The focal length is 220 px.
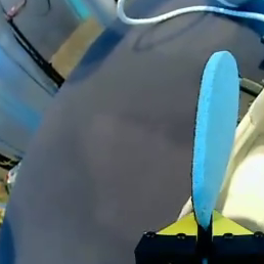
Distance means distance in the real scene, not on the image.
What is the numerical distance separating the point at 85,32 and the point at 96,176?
215.7 centimetres

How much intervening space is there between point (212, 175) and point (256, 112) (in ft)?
0.19

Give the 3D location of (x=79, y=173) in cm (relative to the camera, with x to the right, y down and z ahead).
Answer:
(-7.8, 5.7, 29.8)

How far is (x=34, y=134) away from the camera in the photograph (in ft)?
1.27

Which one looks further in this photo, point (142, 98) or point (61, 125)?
point (61, 125)

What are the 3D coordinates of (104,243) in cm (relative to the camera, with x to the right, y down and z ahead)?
(-4.2, 13.3, 23.9)

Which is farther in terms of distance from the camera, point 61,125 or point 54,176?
point 61,125

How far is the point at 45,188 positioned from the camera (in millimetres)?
320

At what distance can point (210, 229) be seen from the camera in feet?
0.31

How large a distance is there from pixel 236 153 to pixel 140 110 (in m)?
0.18

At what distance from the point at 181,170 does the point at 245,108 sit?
98mm

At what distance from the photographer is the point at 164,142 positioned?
0.26 m

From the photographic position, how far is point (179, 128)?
0.25m

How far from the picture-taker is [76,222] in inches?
10.62

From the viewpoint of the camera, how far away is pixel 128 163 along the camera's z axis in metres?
0.27

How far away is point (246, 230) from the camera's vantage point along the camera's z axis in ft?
0.27

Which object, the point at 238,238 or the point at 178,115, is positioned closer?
the point at 238,238
